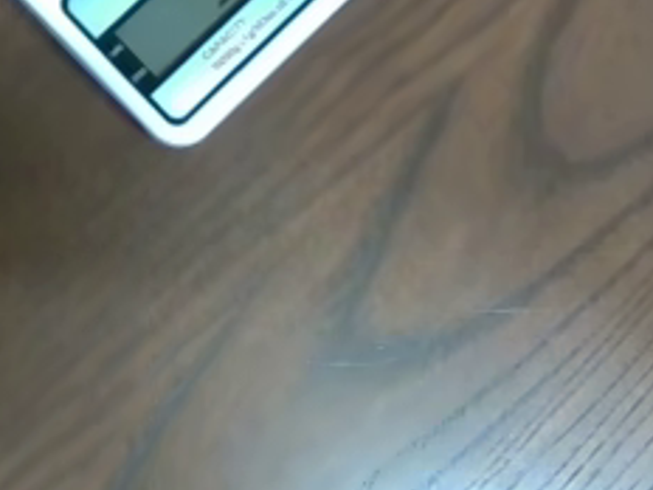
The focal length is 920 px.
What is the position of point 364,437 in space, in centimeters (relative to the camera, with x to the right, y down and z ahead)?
(1.2, 6.6, 31.2)

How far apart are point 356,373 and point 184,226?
0.253 feet

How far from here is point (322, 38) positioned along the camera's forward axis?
0.325 meters

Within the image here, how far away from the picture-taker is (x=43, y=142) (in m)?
0.306

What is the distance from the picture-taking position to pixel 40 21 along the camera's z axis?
0.309 meters

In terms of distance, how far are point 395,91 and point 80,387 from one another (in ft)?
0.489

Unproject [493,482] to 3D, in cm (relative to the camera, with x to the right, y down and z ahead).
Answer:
(5.7, 8.2, 31.7)

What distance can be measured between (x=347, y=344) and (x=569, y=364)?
0.259ft

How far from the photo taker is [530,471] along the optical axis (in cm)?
31.9

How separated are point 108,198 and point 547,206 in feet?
0.502

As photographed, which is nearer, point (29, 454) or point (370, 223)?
point (29, 454)

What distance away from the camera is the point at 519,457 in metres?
0.319

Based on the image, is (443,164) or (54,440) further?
(443,164)

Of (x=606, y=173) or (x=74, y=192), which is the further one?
(x=606, y=173)

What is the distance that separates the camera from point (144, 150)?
0.311m

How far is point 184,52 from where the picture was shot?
299 mm

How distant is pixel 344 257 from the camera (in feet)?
1.042

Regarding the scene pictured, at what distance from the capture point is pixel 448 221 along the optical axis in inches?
12.79

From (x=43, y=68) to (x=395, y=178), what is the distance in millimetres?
126

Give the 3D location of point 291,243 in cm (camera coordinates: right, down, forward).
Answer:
(-1.3, 0.0, 31.5)

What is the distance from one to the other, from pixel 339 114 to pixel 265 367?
91 millimetres
